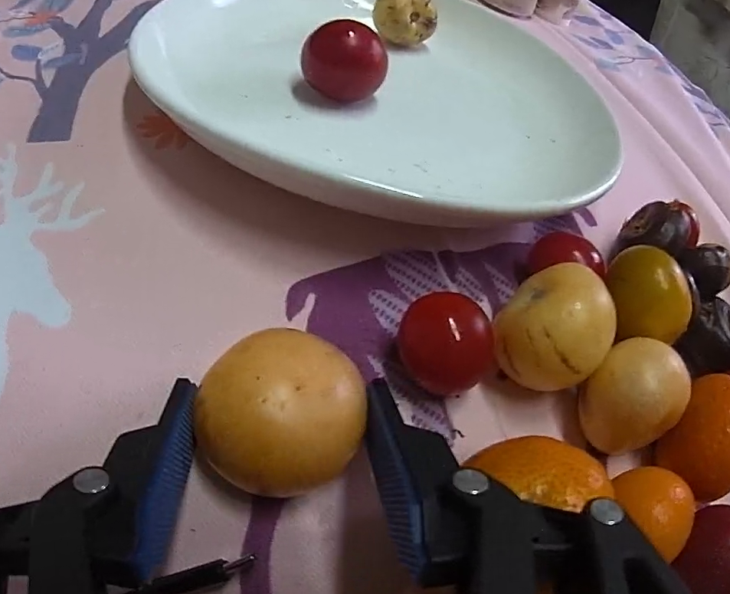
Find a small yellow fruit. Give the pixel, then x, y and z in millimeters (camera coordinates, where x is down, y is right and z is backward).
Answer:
[407, 16], at (-168, 32, -250)

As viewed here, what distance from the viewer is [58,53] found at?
218 millimetres

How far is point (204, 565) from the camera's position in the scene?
9.5cm

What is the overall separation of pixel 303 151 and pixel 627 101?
0.32 m

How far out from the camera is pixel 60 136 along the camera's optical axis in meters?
0.18

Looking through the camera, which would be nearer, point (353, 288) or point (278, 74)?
point (353, 288)

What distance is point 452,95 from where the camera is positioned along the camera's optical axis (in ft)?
0.82

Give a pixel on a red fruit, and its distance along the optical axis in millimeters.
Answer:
(344, 60), 194 millimeters

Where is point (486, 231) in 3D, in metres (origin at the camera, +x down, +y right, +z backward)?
(-0.027, 0.052, -0.195)

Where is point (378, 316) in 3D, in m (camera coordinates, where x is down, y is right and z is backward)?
(0.006, 0.005, -0.160)

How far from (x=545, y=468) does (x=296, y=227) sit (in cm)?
12.0

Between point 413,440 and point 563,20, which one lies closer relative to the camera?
point 413,440

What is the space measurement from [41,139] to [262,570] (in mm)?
202

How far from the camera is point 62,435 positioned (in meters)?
0.11

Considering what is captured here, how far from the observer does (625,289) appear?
15.1 centimetres

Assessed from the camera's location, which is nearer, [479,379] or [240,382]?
[240,382]

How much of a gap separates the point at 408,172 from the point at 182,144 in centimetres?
9.9

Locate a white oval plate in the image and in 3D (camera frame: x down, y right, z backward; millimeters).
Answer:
(478, 155), at (-66, 56, -215)

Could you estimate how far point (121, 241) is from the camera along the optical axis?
151 mm

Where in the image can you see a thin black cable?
(179,581)

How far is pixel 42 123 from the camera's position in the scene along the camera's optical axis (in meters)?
0.18

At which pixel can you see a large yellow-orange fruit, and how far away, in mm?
[280, 412], 100 mm
